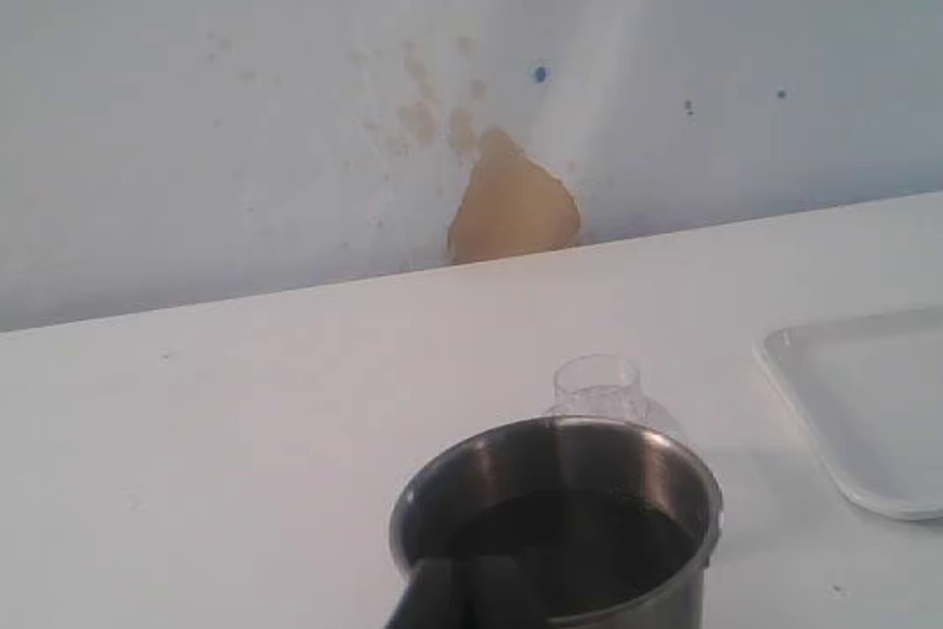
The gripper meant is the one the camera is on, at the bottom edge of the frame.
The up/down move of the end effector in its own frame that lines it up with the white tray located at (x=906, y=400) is 4.0 inches down.
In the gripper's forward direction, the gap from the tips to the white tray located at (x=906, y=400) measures 12.7 inches.
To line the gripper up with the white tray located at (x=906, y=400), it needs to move 9.2 inches right.
